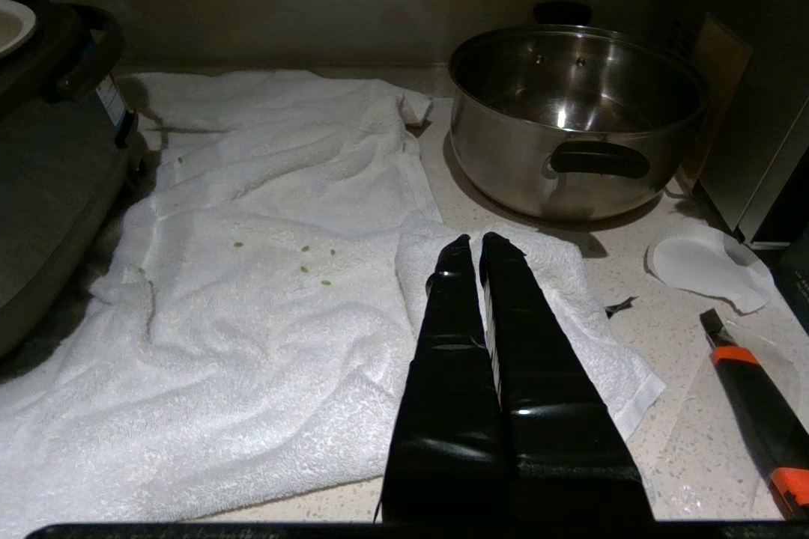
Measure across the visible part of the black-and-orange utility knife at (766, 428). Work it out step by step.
True size ~ 3.7 cm
Endpoints: (744, 443), (793, 411)
Size in the image = sqrt((793 - 744)**2 + (443 - 411)**2) = 59 px
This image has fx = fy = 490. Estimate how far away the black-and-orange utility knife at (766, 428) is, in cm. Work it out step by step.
Depth = focal length * true size / size in the image = 490 * 3.7 / 59 = 30.7 cm
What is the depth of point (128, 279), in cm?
39.6
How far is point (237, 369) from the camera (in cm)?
34.2
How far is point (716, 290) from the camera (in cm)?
41.4
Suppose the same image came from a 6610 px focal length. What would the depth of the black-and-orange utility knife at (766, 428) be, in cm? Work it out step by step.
Depth = focal length * true size / size in the image = 6610 * 3.7 / 59 = 414.5 cm
